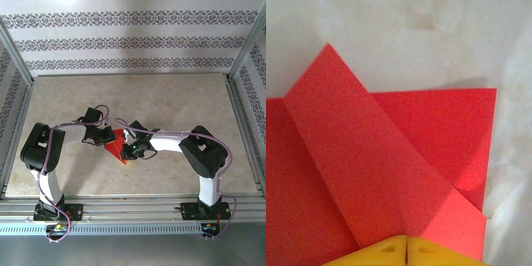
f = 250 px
<question>In gripper coordinates, how is the paper near (365, 167) offset from the fingertips?
a. 1 cm left, 4 cm down, 0 cm back b. 1 cm left, 4 cm up, 0 cm back</question>
<answer>b.</answer>
